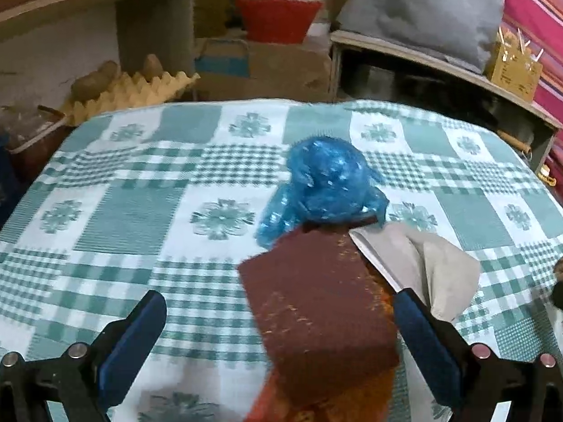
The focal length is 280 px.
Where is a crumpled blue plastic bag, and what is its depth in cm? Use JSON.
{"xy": [324, 184], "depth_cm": 12.7}
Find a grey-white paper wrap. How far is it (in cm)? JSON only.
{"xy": [428, 270], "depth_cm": 14.4}
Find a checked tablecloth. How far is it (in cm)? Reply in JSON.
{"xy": [134, 216], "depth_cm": 20.5}
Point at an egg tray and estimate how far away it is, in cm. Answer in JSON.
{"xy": [134, 93], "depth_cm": 53.2}
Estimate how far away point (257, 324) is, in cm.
13.2
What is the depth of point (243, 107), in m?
0.33
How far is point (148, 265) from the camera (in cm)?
17.3
